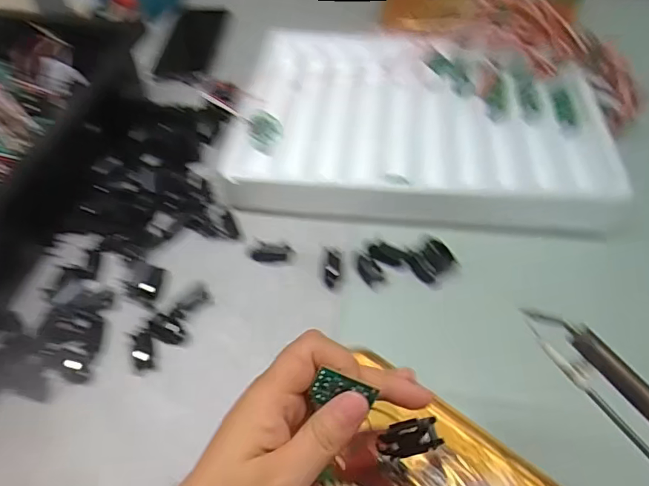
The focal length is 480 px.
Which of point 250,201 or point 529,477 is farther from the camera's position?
point 250,201

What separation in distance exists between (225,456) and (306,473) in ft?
0.113

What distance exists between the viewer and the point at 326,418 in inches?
8.00

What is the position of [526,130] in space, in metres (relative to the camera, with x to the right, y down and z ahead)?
(0.201, -0.112, 0.474)

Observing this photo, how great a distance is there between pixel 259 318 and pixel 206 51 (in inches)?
15.74

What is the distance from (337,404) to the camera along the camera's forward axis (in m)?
0.205

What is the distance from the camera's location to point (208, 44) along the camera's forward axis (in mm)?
624

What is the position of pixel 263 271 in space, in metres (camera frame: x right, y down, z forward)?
(-0.051, 0.024, 0.401)

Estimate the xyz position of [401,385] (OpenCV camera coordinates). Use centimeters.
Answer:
(3.7, 6.8, 22.6)

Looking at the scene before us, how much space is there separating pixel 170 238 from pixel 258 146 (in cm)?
12.0

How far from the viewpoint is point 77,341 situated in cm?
35.8

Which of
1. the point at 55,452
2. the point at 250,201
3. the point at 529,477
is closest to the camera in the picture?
the point at 529,477

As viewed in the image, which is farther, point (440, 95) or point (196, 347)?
point (440, 95)

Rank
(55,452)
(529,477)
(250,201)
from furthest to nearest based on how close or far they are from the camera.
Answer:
(250,201), (55,452), (529,477)

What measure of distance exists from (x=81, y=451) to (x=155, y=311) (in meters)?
0.106

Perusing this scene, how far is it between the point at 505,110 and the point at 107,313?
16.65 inches

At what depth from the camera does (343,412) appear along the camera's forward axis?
0.203 meters

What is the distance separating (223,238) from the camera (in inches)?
16.64

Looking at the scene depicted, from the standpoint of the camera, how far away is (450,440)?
0.988 ft

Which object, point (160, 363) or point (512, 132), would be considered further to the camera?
point (512, 132)

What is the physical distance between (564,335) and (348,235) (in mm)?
196

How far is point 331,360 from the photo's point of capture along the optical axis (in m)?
0.212

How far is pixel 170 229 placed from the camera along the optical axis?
1.404 feet
